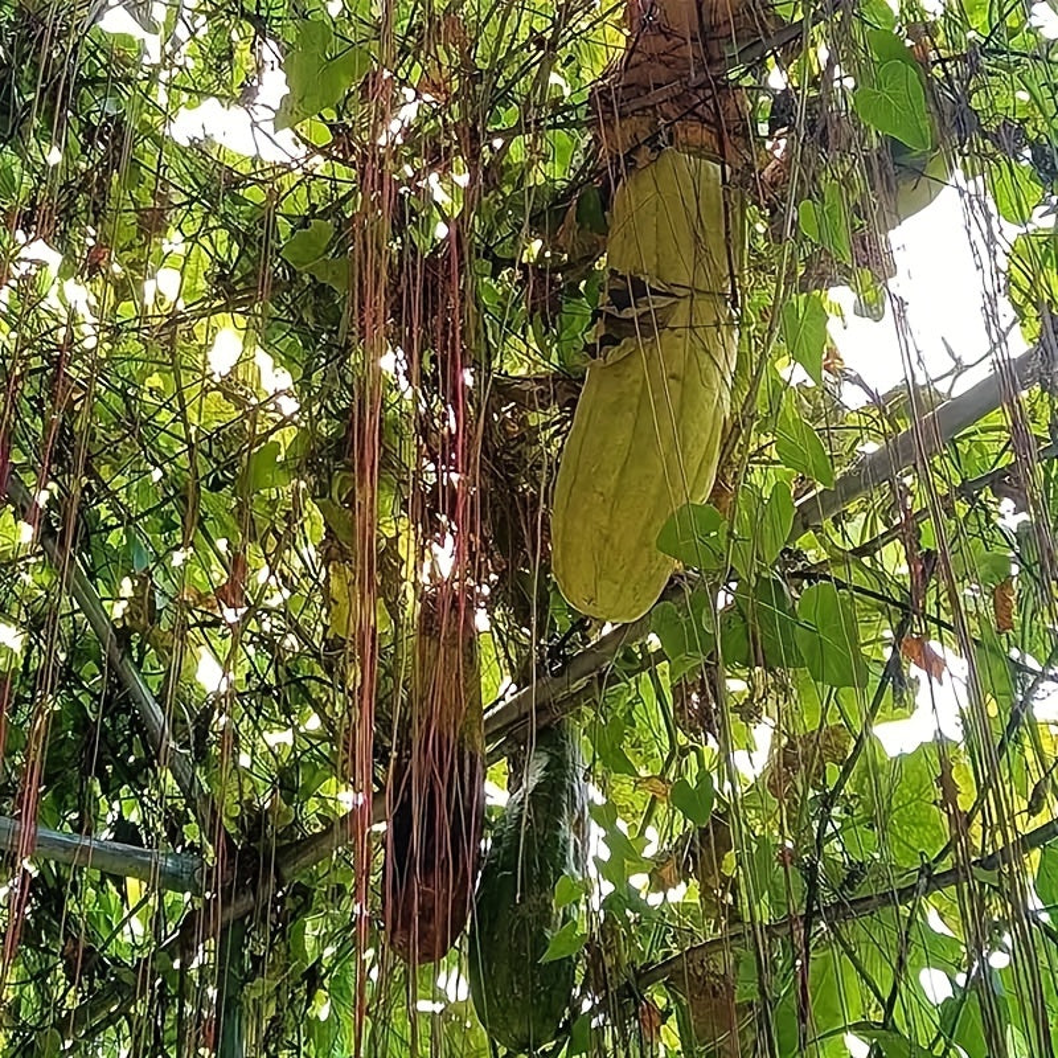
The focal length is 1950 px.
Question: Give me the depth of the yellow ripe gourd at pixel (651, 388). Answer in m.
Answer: 1.48

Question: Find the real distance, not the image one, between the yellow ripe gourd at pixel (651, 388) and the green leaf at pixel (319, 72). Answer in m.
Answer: 0.35

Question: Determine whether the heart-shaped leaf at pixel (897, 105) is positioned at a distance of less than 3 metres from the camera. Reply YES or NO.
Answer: YES

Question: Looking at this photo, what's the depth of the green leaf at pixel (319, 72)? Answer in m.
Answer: 1.50

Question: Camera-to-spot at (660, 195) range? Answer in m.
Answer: 1.53

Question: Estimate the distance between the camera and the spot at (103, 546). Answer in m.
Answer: 1.96

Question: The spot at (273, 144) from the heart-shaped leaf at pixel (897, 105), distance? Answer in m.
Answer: 0.69

